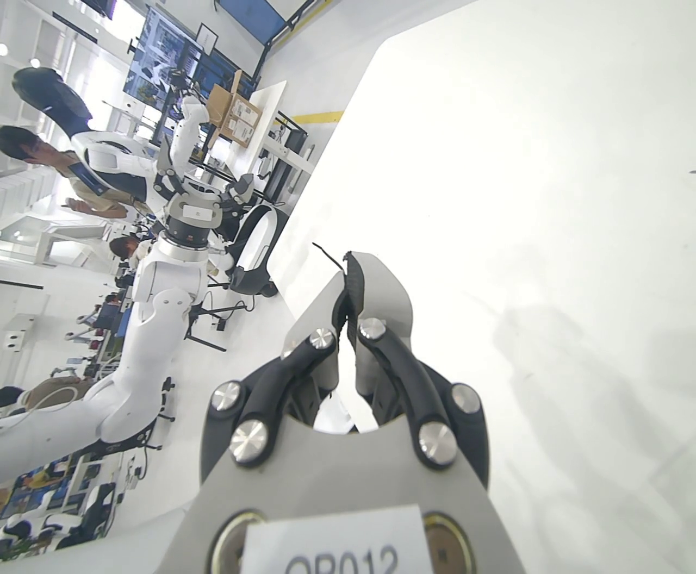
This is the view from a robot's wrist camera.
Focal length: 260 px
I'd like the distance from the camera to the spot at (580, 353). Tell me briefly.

Looks like 7.2 inches.

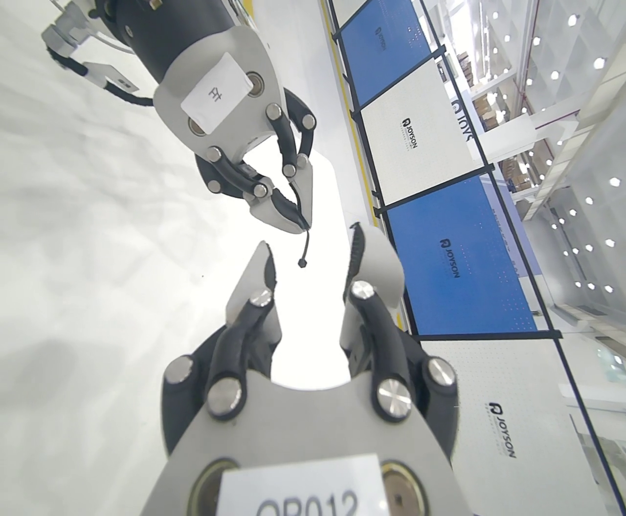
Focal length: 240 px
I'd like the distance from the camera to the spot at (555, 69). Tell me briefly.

Looks like 165.6 inches.

